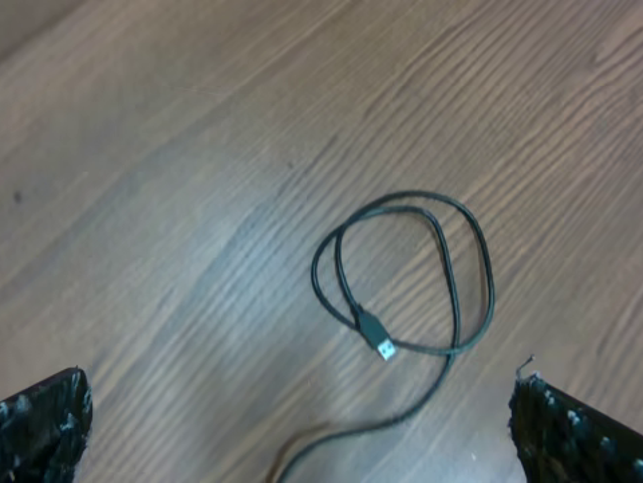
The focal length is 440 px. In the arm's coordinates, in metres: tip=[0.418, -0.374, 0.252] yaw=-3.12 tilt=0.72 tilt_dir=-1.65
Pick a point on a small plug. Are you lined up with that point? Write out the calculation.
Small plug: pixel (374, 330)
Where the gripper would land if lowered straight down: (278, 367)
Error right in the picture ≈ 0.074 m
Error up in the picture ≈ 0.028 m
Picture right, in the arm's axes = (cos(yaw), sin(yaw)) = (cos(-3.12), sin(-3.12)) = (-1.000, -0.022)
Picture up, in the arm's axes = (-sin(yaw), cos(yaw)) = (0.022, -1.000)
Move = error right · picture right + error up · picture up = 0.074 · (-1.000, -0.022) + 0.028 · (0.022, -1.000) = (-0.073, -0.030) m
New position = tip + move = (0.418, -0.374) + (-0.073, -0.030) = (0.345, -0.404) m
Length of the move = √((-0.073)² + (-0.030)²) = 0.079 m
Lined up (within 0.02 m)? 0.079 ≥ 0.02, so no
